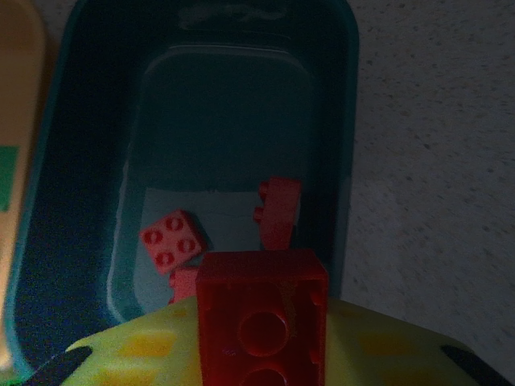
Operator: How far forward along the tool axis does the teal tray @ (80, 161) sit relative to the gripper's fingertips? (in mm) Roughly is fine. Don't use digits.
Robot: One hundred thirteen millimetres
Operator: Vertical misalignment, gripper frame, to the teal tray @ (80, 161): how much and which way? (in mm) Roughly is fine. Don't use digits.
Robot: Up: seven millimetres
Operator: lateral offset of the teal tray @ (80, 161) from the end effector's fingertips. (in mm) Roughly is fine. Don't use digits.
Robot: Left: one hundred eleven millimetres
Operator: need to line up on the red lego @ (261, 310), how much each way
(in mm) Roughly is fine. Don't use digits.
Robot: Left: one millimetre; up: sixteen millimetres
